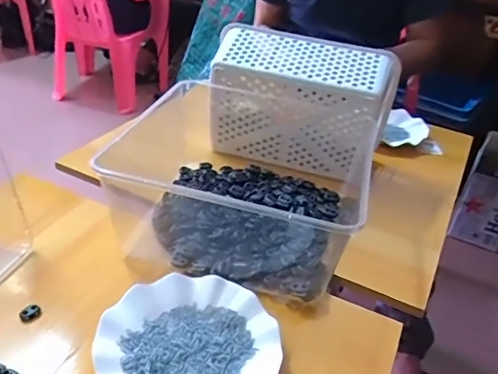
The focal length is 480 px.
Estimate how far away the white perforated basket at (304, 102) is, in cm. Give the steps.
Endpoints: (210, 78), (387, 118)
Real span ~ 30.2 cm
Apparent span = sqrt((387 - 210)**2 + (118 - 78)**2) = 181 px
Depth = focal length * real span / apparent span = 480 * 30.2 / 181 = 80.1 cm
